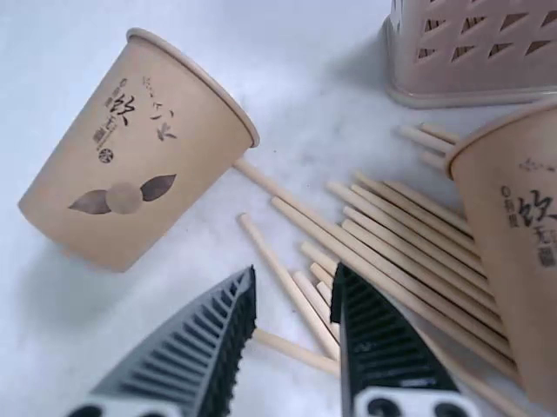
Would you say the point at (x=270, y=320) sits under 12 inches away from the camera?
Yes.
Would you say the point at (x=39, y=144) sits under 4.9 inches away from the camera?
No.
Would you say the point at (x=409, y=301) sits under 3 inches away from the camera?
No.
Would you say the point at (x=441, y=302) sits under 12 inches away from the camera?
Yes.
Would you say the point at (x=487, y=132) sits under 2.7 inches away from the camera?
No.
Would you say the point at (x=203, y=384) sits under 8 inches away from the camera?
Yes.
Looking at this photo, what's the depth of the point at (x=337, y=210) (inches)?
Maybe 6.7 inches.
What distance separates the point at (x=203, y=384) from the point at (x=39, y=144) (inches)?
That's roughly 6.8 inches.
